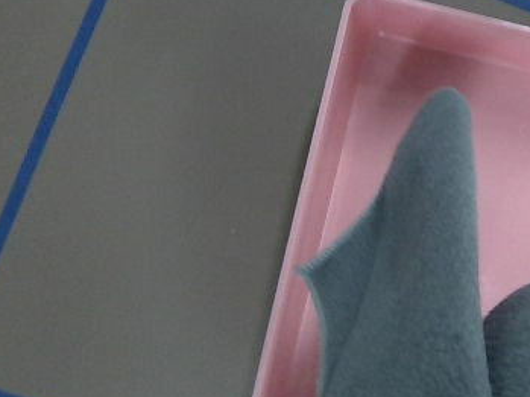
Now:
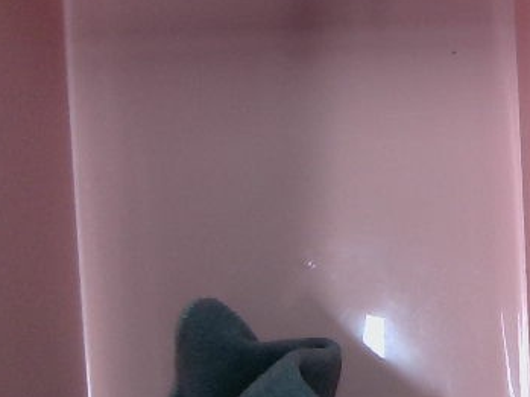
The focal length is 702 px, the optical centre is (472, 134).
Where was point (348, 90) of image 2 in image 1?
[523, 161]
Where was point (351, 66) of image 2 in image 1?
[529, 146]
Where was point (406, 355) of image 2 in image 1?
hidden
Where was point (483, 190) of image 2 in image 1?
out of view
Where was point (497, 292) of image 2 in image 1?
out of view
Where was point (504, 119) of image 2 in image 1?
out of view
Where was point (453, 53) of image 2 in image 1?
out of view
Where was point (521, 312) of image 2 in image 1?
out of view
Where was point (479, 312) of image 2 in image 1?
out of view
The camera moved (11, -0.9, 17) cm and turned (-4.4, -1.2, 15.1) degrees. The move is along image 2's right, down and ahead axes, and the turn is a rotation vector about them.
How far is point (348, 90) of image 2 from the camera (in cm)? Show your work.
In image 1: (523, 161)
Lens distortion: small
Corrected for the turn = (523, 161) rotated by (4.4, 1.2, -15.1) degrees = (536, 91)
Shift in x = 536 − 348 = 188 px
Pixels from centre = 536 − 472 = 64 px
Depth = (focal length × move right − pixels from centre × move ahead) / shift = (702 × 11 − 64 × 17) / 188 = (7722 − 1088) / 188 = 6634 / 188 = 35.3 cm
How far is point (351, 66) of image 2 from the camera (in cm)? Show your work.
In image 1: (529, 146)
Lens distortion: small
Corrected for the turn = (529, 146) rotated by (4.4, 1.2, -15.1) degrees = (538, 75)
Shift in x = 538 − 351 = 187 px
Pixels from centre = 538 − 472 = 66 px
Depth = (focal length × move right − pixels from centre × move ahead) / shift = (702 × 11 − 66 × 17) / 187 = (7722 − 1122) / 187 = 6600 / 187 = 35.3 cm
